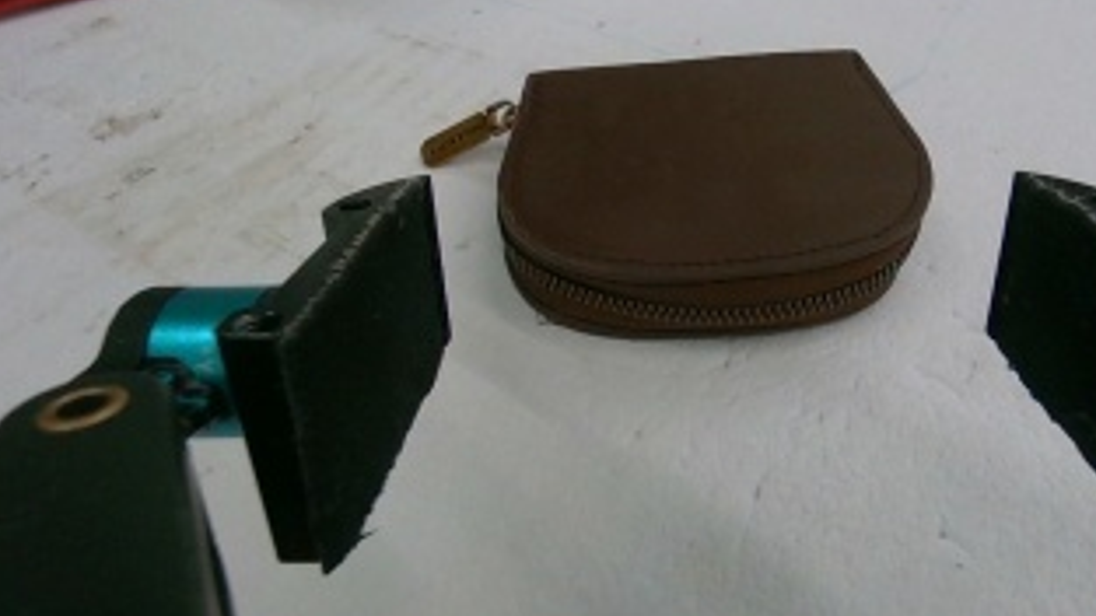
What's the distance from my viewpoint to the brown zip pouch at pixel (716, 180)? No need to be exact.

7 in

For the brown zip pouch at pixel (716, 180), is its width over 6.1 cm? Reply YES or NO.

YES

